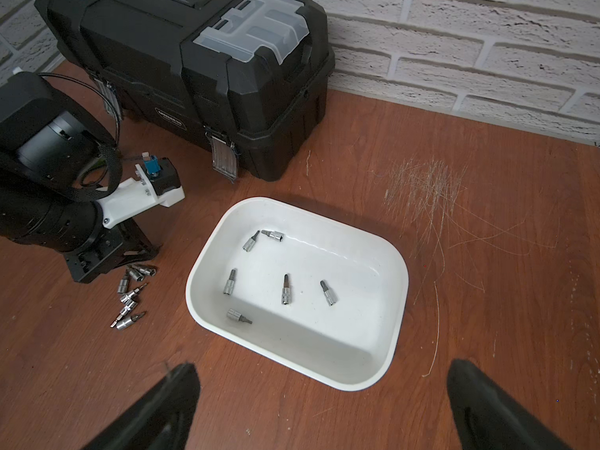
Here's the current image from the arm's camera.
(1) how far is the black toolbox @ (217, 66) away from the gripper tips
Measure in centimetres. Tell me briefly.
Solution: 33.3 cm away.
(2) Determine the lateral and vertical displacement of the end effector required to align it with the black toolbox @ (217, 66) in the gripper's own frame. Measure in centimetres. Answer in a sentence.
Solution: You'd move 12.6 cm left and 10.6 cm up.
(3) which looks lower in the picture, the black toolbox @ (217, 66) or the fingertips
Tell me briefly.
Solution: The fingertips are lower in the picture.
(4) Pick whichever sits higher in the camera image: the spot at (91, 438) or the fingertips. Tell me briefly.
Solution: The fingertips are higher in the camera image.
